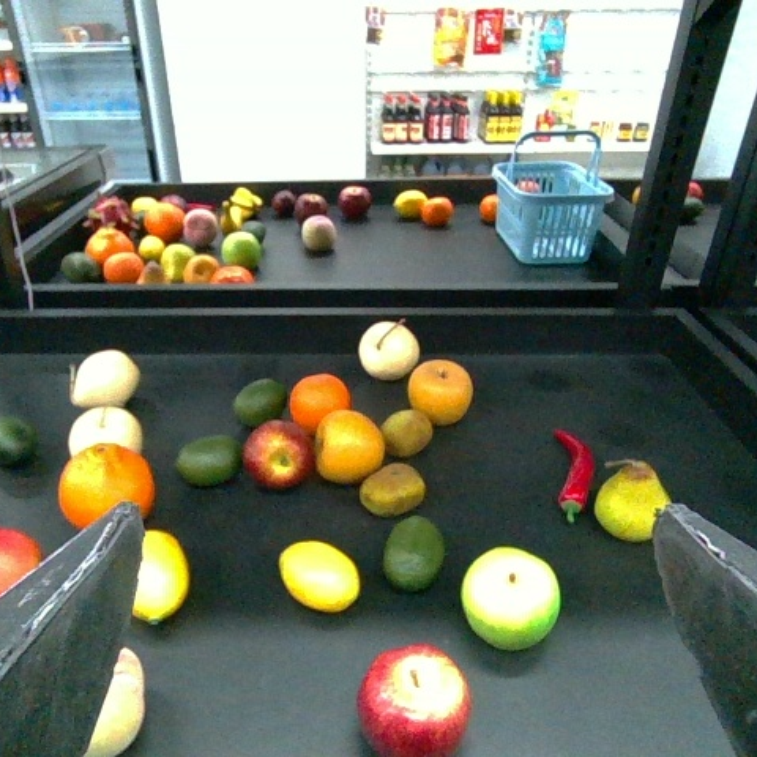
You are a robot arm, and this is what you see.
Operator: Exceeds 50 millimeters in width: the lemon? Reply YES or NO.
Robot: YES
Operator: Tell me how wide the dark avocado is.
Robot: 56 millimeters
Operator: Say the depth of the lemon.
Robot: 563 millimeters
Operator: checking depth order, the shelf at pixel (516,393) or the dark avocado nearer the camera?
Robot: the dark avocado
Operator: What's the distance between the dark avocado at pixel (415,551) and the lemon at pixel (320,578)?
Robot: 92 millimeters
